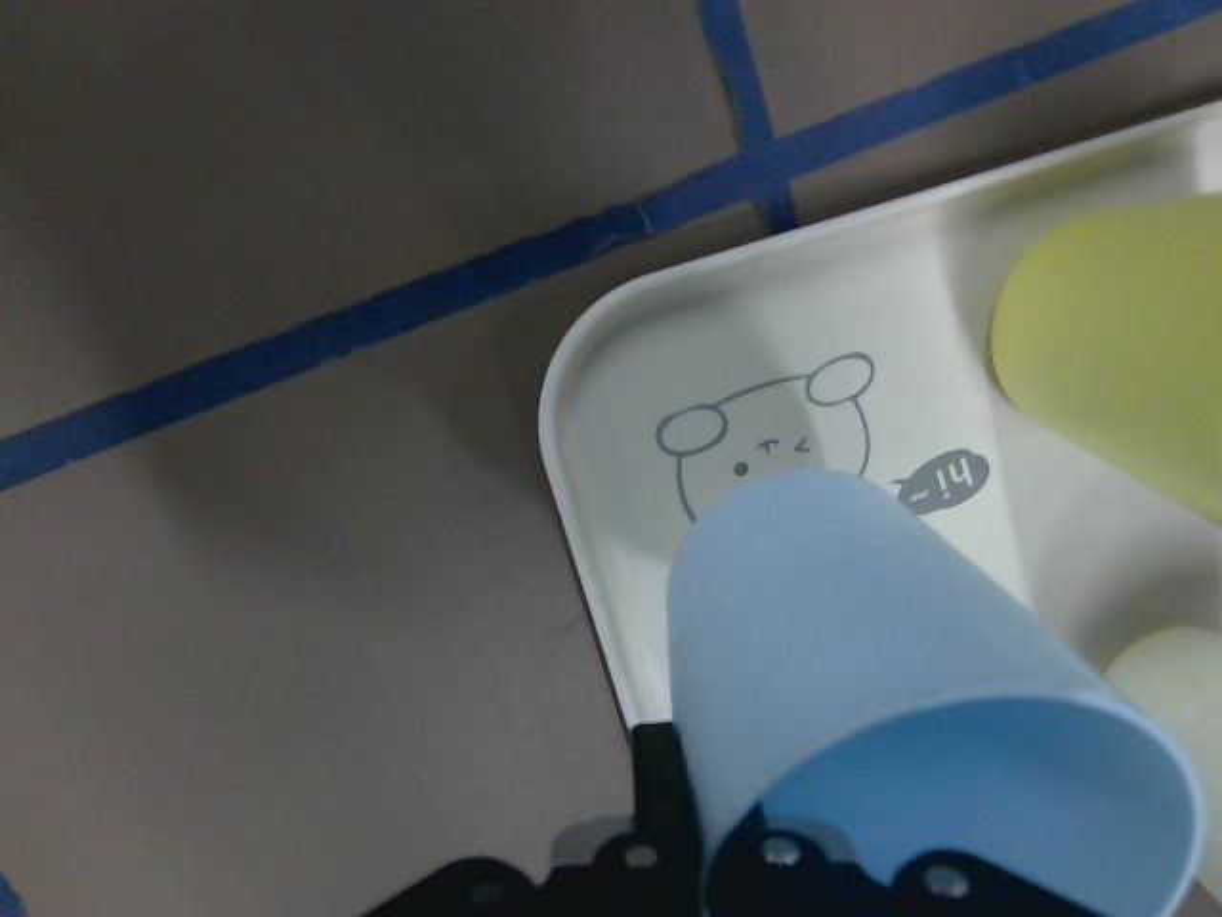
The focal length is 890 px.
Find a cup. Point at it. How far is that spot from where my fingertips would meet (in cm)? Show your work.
Where the fingertips would meet: pixel (684, 779), depth ≈ 16.0 cm
Cup: pixel (863, 688), depth ≈ 12.2 cm
Ahead = object depth − fingertip depth = 12.2 − 16.0 = -3.8 cm
Right of the fingertips ≈ 2.2 cm
Down from the fingertips ≈ -2.6 cm
Total distance = √(ahead² + right² + down²) = √((-3.8)² + 2.2² + (-2.6)²) = 5.1 cm
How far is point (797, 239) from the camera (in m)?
0.200
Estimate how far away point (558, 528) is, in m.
0.213
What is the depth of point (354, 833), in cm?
22.3
